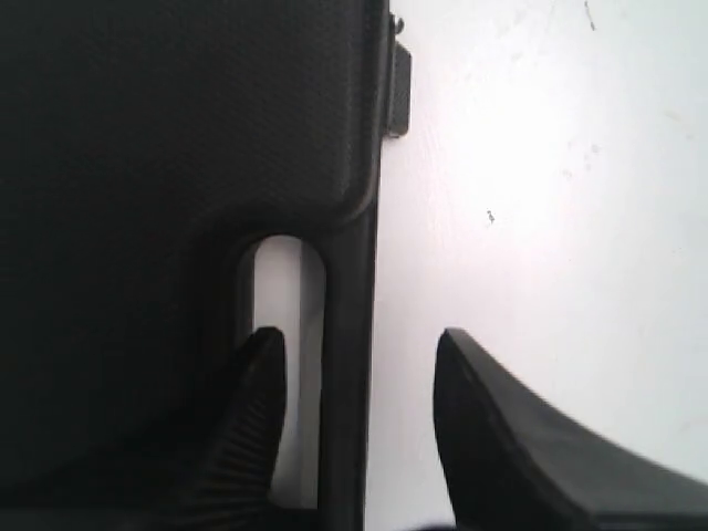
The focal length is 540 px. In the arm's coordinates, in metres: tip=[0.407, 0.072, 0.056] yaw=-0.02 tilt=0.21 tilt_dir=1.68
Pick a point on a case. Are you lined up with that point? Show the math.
Case: pixel (166, 133)
Where the gripper would land: (359, 345)
Error right in the picture: about -0.048 m
Error up in the picture: about 0.057 m
Picture right, in the arm's axes = (cos(yaw), sin(yaw)) = (cos(-0.02), sin(-0.02)) = (1.000, -0.020)
Picture up, in the arm's axes = (-sin(yaw), cos(yaw)) = (0.020, 1.000)
Move = error right * picture right + error up * picture up = -0.048 * (1.000, -0.020) + 0.057 * (0.020, 1.000) = (-0.047, 0.058) m
Goal = tip + move = (0.407, 0.072) + (-0.047, 0.058) = (0.360, 0.130) m
Distance to move = sqrt((-0.047)^2 + 0.058^2) = 0.075 m
Lined up (within 0.02 m)? 0.075 >= 0.02, so no
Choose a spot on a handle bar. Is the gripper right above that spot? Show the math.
Handle bar: pixel (350, 277)
Where the gripper would land: (359, 345)
Error right in the picture: about -0.003 m
Error up in the picture: about 0.020 m
Picture right, in the arm's axes = (cos(yaw), sin(yaw)) = (cos(-0.02), sin(-0.02)) = (1.000, -0.020)
Picture up, in the arm's axes = (-sin(yaw), cos(yaw)) = (0.020, 1.000)
Move = error right * picture right + error up * picture up = -0.003 * (1.000, -0.020) + 0.020 * (0.020, 1.000) = (-0.003, 0.020) m
Goal = tip + move = (0.407, 0.072) + (-0.003, 0.020) = (0.404, 0.092) m
Distance to move = sqrt((-0.003)^2 + 0.020^2) = 0.02022 m
Lined up (within 0.02 m)? 0.02022 >= 0.02, so no
